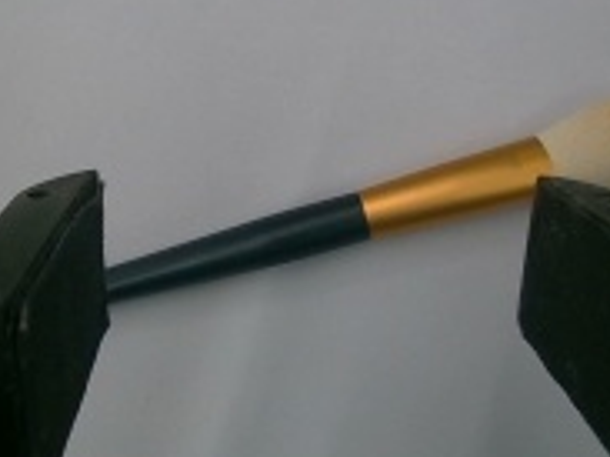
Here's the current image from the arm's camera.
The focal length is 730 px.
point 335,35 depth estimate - 198 mm.
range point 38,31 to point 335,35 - 85 mm.
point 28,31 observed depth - 203 mm.
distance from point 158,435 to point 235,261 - 50 mm.
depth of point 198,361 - 189 mm.
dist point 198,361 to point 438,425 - 63 mm.
